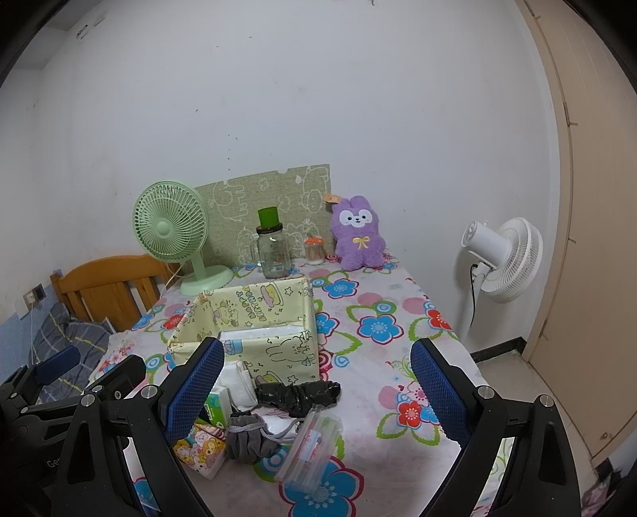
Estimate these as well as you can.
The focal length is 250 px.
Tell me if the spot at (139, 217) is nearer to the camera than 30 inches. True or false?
true
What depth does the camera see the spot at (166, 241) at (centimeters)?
51.5 centimeters
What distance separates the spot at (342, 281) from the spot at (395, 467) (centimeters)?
44.7 centimeters
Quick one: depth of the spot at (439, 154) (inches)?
25.9 inches
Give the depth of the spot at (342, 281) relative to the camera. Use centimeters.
59.5 centimeters
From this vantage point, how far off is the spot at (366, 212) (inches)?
26.0 inches
